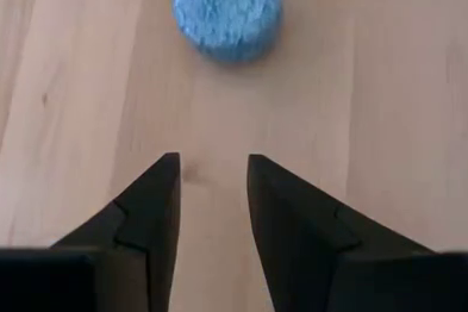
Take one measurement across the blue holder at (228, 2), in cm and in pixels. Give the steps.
Physical span ≈ 5.9 cm
Opposite edges: (173, 5), (281, 5)
Span in the image = 281 - 173 = 108 px
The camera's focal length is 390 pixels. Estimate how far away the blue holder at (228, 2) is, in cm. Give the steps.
Distance from the camera = focal length × physical span / span in the image = 390 × 5.9 / 108 = 21.3 cm
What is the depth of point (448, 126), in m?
0.194
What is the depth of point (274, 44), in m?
0.232
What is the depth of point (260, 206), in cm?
9.2
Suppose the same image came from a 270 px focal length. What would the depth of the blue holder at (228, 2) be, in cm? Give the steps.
Distance from the camera = focal length × physical span / span in the image = 270 × 5.9 / 108 = 14.8 cm
